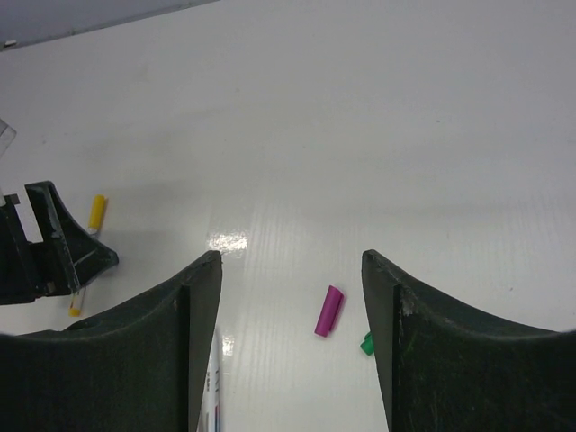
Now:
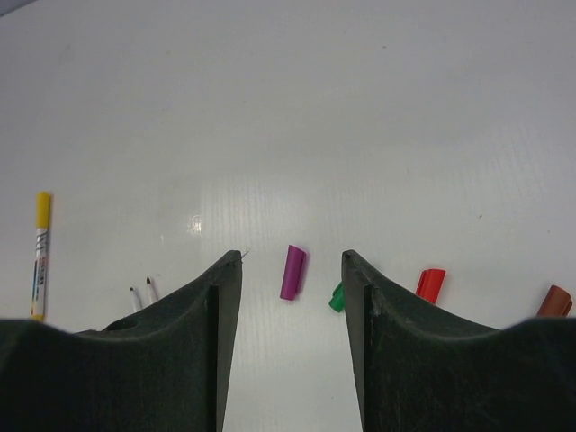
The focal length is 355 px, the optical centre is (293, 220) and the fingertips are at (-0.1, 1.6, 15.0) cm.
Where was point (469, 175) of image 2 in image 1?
[504, 249]
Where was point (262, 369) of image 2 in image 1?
[287, 396]
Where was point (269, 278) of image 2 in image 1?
[305, 313]
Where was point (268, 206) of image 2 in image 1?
[313, 245]
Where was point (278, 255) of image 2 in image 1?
[317, 292]
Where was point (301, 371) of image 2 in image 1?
[325, 404]
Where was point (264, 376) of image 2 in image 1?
[288, 403]
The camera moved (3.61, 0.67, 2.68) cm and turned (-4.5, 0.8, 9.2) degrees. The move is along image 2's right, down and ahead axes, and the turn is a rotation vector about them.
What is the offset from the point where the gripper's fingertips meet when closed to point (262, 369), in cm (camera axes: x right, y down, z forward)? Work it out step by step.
In image 1: (287, 396)
Lens distortion: small
Without the rotation = (287, 396) rotated by (4.5, -0.8, -9.2) degrees = (307, 362)
Parallax in x = 307 - 262 = 45 px
Pixels from centre = 307 - 293 = 14 px
Depth = (focal length · move right - pixels from centre · move ahead) / parallax = (355 · 3.61 - 14 · 2.68) / 45 = (1281.55 - 37.52) / 45 = 1244.03 / 45 = 27.6 cm
Right of the camera = (x - centre x) · depth / focal length = (262 - 293) · 27.6 / 355 = -2.4 cm
Down from the camera = (y - centre y) · depth / focal length = (369 - 220) · 27.6 / 355 = 11.6 cm
From the fingertips = (right, down, depth) - fingertips = (-2.4, 11.6, 27.6) - (-0.1, 1.6, 15.0) = (-2.3, 10.0, 12.6) cm
Is that point where the fingertips would close? no
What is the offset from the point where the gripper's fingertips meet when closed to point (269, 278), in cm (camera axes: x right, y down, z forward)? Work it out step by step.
In image 1: (305, 313)
Lens distortion: small
Without the rotation = (305, 313) rotated by (4.5, -0.8, -9.2) degrees = (312, 281)
Parallax in x = 312 - 269 = 43 px
Pixels from centre = 312 - 293 = 19 px
Depth = (focal length · move right - pixels from centre · move ahead) / parallax = (355 · 3.61 - 19 · 2.68) / 43 = (1281.55 - 50.92) / 43 = 1230.63 / 43 = 28.6 cm
Right of the camera = (x - centre x) · depth / focal length = (269 - 293) · 28.6 / 355 = -1.9 cm
Down from the camera = (y - centre y) · depth / focal length = (278 - 220) · 28.6 / 355 = 4.7 cm
From the fingertips = (right, down, depth) - fingertips = (-1.9, 4.7, 28.6) - (-0.1, 1.6, 15.0) = (-1.8, 3.1, 13.6) cm
Is that point where the fingertips would close? no
